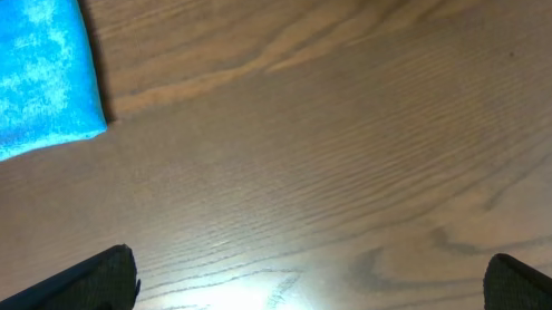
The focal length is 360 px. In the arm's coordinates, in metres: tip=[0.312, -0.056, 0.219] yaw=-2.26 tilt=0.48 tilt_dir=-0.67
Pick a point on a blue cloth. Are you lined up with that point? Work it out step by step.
Blue cloth: pixel (28, 105)
Where the gripper would land: (312, 198)
Error right in the image ≈ -0.246 m
Error up in the image ≈ 0.078 m
Image right, in the arm's axes = (cos(yaw), sin(yaw)) = (cos(-2.26), sin(-2.26)) = (-0.636, -0.772)
Image up, in the arm's axes = (-sin(yaw), cos(yaw)) = (0.772, -0.636)
Move = error right * image right + error up * image up = -0.246 * (-0.636, -0.772) + 0.078 * (0.772, -0.636) = (0.217, 0.140) m
Goal = tip + move = (0.312, -0.056) + (0.217, 0.140) = (0.529, 0.084) m
Distance to move = sqrt(0.217^2 + 0.140^2) = 0.258 m
Lined up (within 0.02 m)? 0.258 >= 0.02, so no
